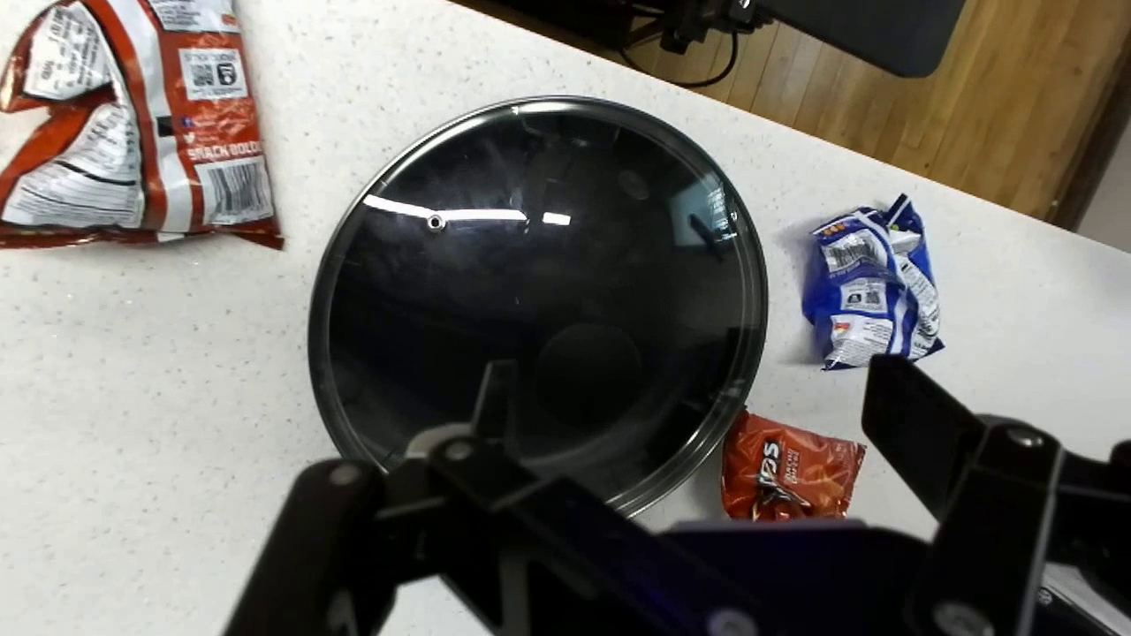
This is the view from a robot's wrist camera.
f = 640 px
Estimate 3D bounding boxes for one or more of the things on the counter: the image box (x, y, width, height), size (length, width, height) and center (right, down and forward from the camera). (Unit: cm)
1. blue snack bag: [802, 195, 142, 175]; [11.1, 11.1, 6.0]; [22.6, -2.7, 47.8] cm

